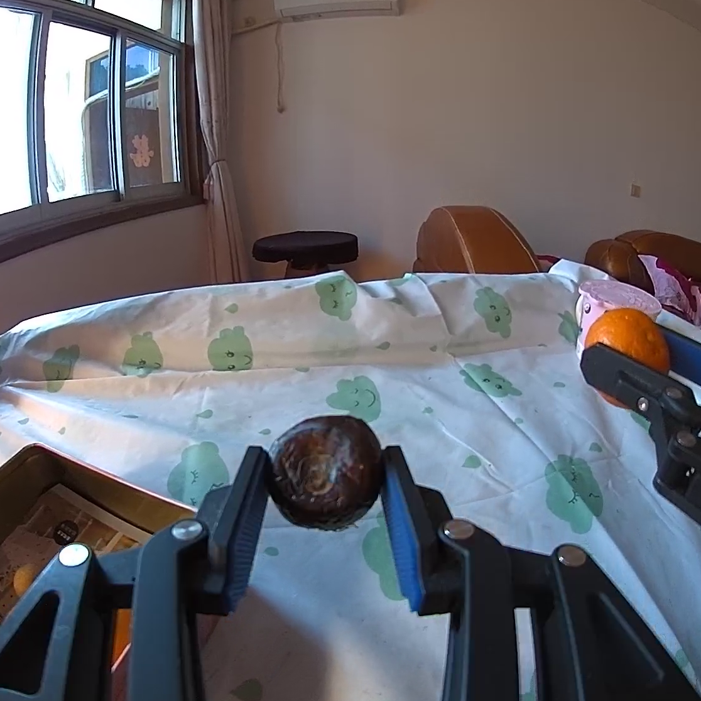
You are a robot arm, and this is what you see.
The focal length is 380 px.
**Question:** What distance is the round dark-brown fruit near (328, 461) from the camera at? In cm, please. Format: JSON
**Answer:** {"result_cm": 10.8}

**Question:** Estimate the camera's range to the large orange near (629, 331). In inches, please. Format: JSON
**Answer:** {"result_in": 4.8}

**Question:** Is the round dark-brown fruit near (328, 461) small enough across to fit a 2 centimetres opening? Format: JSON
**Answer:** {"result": false}

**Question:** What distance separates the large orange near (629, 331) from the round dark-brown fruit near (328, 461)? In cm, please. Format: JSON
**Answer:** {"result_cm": 13.3}

